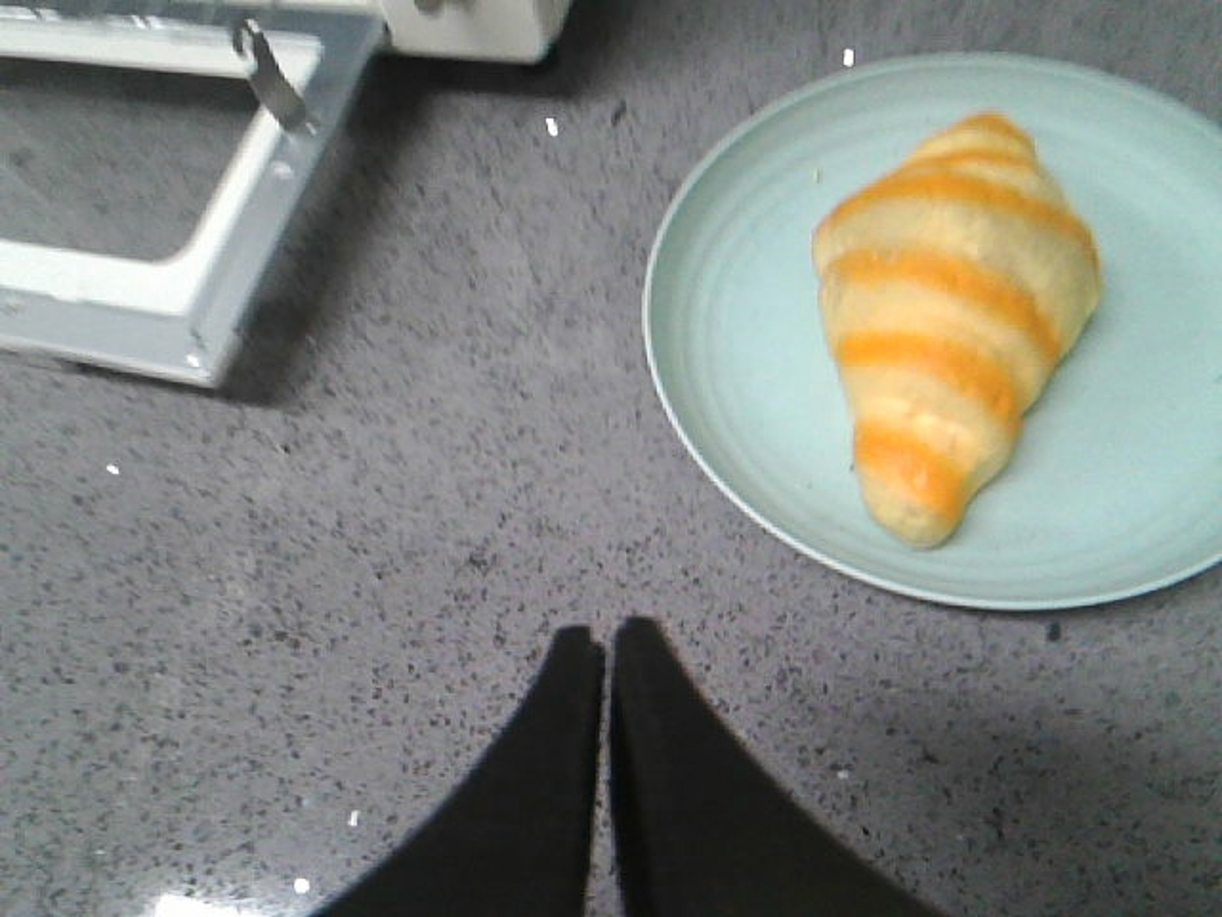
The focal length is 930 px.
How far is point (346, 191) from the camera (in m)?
0.372
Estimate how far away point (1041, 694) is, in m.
0.254
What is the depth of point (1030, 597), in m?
0.249
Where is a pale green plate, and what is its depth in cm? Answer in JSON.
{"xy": [745, 365], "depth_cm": 30.7}
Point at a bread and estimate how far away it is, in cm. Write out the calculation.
Position in the image: (955, 306)
Edge pixels: (833, 358), (1101, 297)
Apparent size = √((1101 - 833)² + (358 - 297)²) = 275 px
Physical size ≈ 7.8 cm
Depth = focal length · physical size / apparent size = 930 · 7.8 / 275 = 26.4 cm
